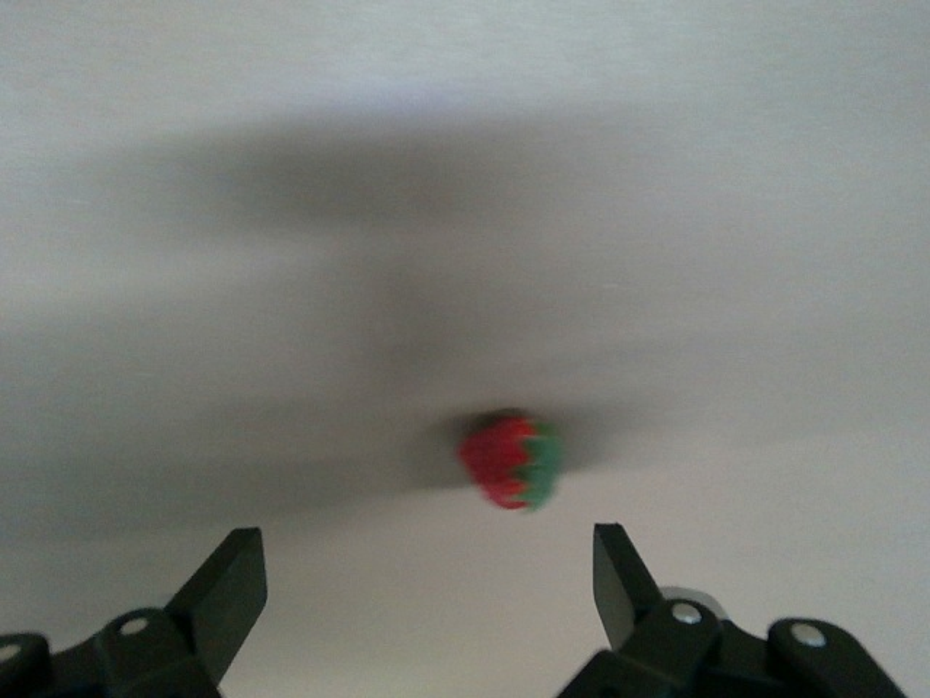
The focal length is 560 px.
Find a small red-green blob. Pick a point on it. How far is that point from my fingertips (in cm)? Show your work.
Where the fingertips would meet: at (431, 556), depth ≈ 16.4 cm
Small red-green blob: at (512, 457), depth ≈ 18.9 cm
Forward = object depth - fingertip depth = 18.9 - 16.4 = 2.5 cm
Right of the fingertips ≈ 2.5 cm
Down from the fingertips ≈ -2.4 cm
Distance = sqrt(forward^2 + right^2 + down^2) = sqrt(2.5^2 + 2.5^2 + (-2.4)^2) = 4.3 cm
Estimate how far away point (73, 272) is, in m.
0.176
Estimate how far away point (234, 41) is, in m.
0.151
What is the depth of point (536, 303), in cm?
18.2
